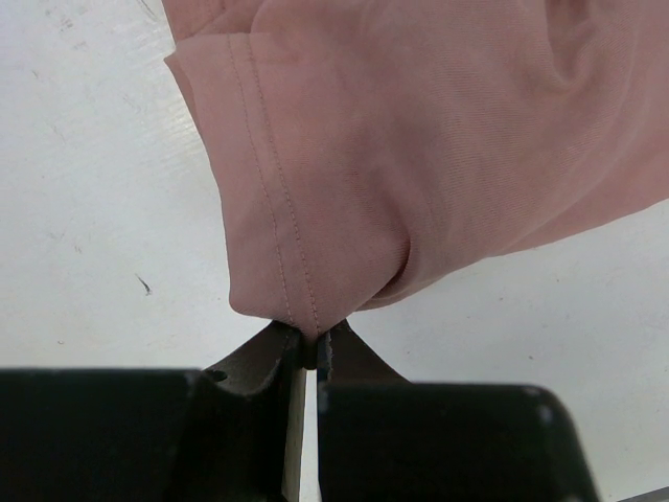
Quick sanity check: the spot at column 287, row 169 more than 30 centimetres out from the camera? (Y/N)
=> N
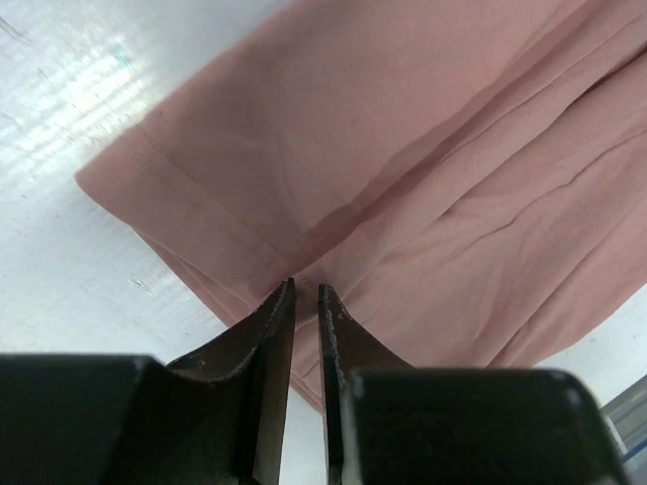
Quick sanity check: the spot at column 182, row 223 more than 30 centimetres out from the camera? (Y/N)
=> N
